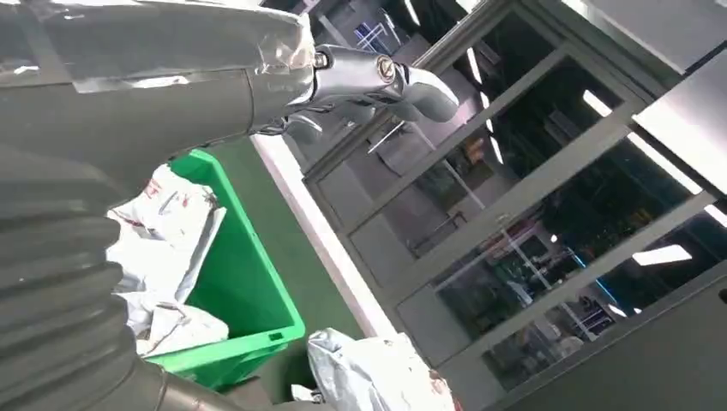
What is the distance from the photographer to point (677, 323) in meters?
0.241

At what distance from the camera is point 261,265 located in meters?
0.412

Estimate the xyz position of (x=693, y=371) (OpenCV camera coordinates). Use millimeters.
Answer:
(208, 105, 232)

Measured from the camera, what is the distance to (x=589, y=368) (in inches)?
10.02

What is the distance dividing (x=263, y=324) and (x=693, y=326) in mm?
366

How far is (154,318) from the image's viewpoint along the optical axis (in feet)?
0.780

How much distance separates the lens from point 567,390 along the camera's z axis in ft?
0.842

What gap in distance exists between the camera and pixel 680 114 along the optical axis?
1762mm

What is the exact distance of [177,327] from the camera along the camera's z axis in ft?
0.805

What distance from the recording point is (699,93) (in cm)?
172.6

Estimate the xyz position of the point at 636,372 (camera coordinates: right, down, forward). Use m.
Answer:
(0.180, 0.112, 0.243)

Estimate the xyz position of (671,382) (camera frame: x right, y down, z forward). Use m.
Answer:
(0.196, 0.114, 0.235)

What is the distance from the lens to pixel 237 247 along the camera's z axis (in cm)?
42.7
